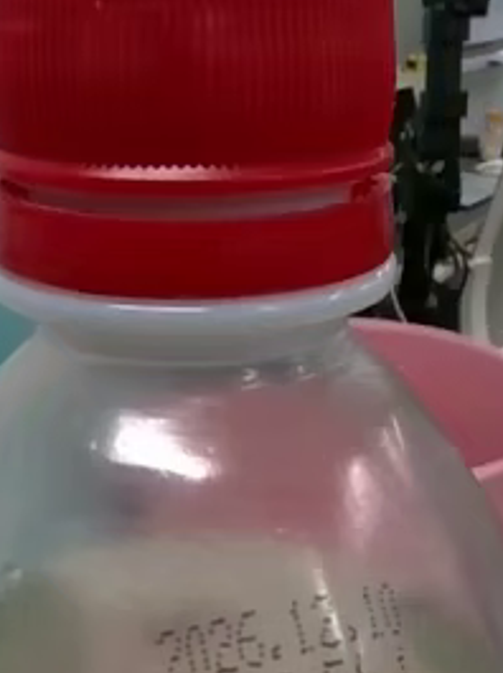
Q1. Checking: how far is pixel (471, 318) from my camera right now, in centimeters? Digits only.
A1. 223.3

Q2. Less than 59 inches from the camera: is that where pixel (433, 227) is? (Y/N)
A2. Y.

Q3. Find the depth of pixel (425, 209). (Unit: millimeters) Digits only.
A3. 901

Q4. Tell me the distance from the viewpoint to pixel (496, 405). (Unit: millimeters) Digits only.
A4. 415

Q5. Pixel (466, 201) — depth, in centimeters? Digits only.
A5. 233.3

